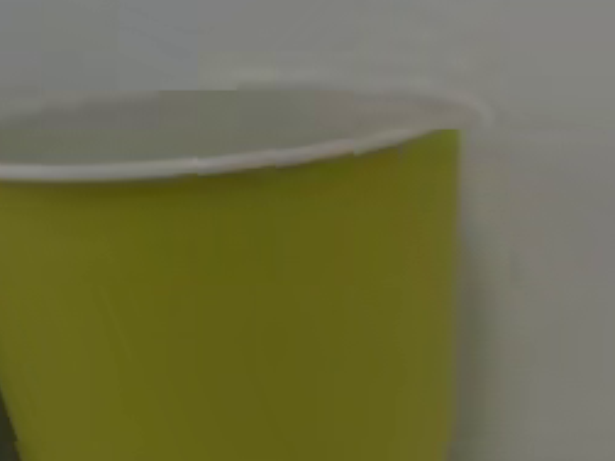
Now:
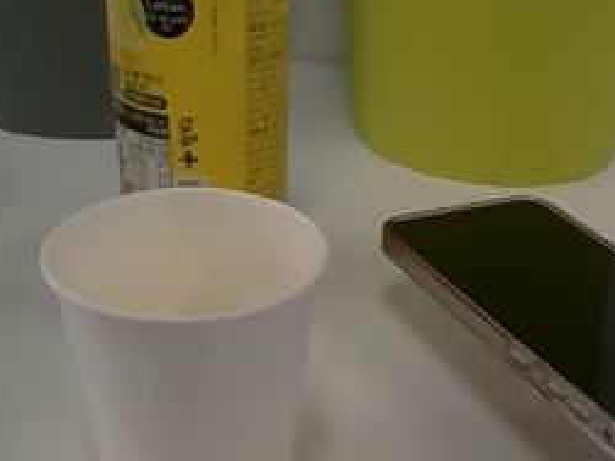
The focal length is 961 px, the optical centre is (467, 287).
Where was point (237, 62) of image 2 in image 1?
out of view
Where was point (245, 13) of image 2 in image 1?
out of view
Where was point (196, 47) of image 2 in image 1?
out of view
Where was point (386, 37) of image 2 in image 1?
out of view
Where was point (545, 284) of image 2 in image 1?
out of view
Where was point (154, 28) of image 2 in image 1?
out of view
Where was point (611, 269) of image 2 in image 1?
out of view
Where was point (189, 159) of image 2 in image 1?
out of view
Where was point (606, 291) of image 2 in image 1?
out of view
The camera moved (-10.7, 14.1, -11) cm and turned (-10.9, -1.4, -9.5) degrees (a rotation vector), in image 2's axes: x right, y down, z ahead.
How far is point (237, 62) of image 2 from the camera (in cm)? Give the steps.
Same point in image 1: out of view, so can't triangulate
Estimated depth ≈ 33.2 cm
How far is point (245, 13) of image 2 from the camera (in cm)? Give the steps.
Same point in image 1: out of view, so can't triangulate
Estimated depth ≈ 32.6 cm
